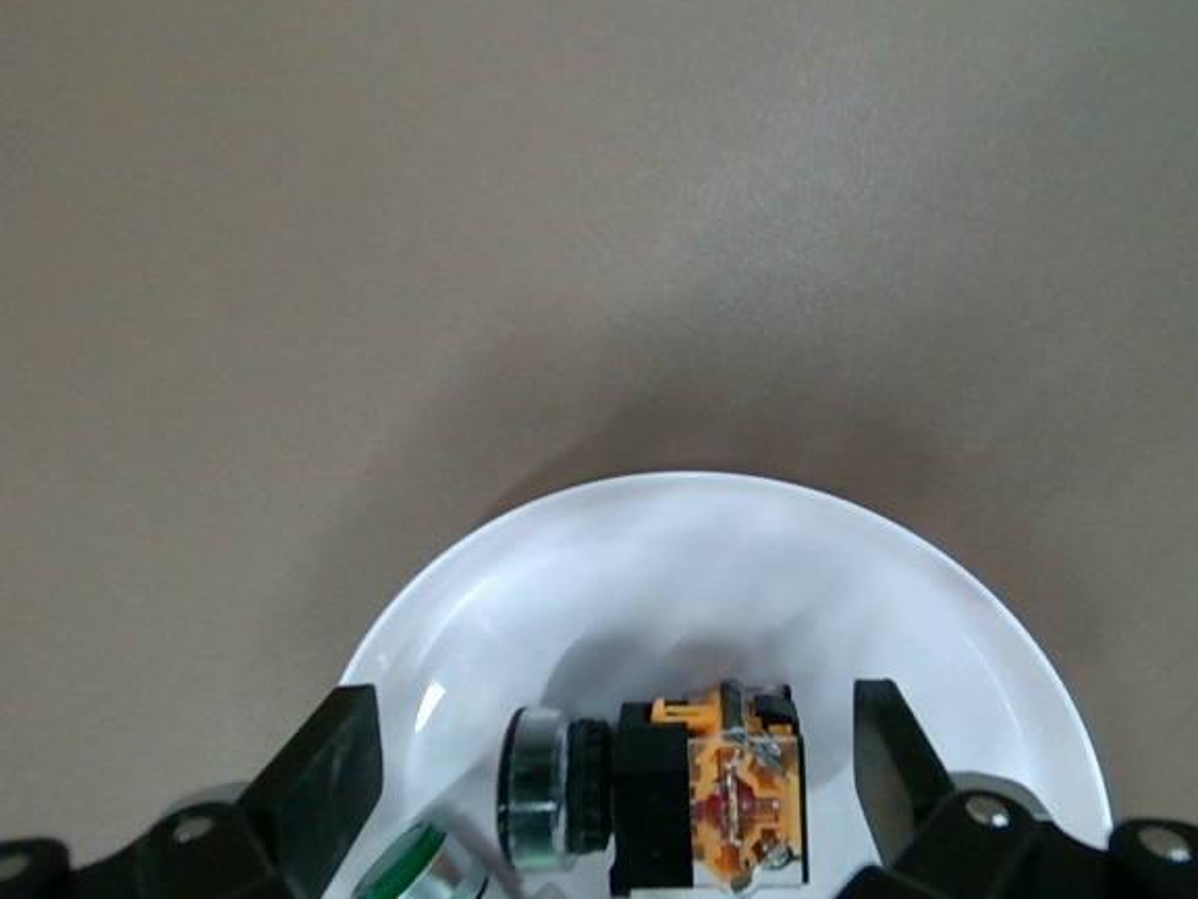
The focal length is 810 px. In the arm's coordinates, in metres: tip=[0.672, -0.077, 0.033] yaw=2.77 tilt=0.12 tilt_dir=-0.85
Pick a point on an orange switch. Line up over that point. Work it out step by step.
Orange switch: pixel (698, 785)
Going straight down, the gripper lands at: (639, 637)
Error right in the image ≈ 0.016 m
Error up in the image ≈ -0.026 m
Image right, in the arm's axes = (cos(yaw), sin(yaw)) = (cos(2.77), sin(2.77)) = (-0.932, 0.363)
Image up, in the arm's axes = (-sin(yaw), cos(yaw)) = (-0.363, -0.932)
Move = error right * image right + error up * image up = 0.016 * (-0.932, 0.363) + (-0.026) * (-0.363, -0.932) = (-0.005, 0.030) m
Target = tip + move = (0.672, -0.077) + (-0.005, 0.030) = (0.667, -0.047) m
Distance to move = sqrt((-0.005)^2 + 0.030^2) = 0.030 m
Lined up before moving (within 0.02 m)? 0.030 >= 0.02, so no
